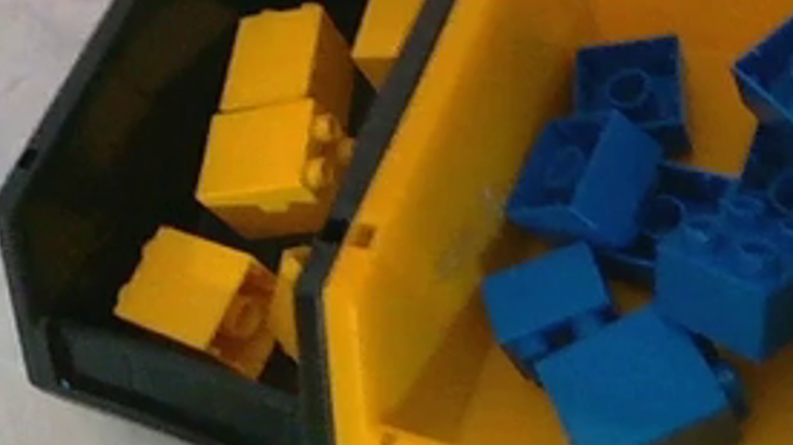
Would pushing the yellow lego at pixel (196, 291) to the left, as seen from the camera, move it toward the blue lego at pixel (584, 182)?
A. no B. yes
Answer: A.
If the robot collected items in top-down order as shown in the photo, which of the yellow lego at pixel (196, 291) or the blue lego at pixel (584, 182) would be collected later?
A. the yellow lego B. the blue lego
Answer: A.
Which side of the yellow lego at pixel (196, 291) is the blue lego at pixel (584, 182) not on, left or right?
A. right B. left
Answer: B.
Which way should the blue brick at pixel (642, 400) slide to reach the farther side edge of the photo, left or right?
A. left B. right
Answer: A.
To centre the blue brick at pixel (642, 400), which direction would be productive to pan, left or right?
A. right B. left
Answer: A.
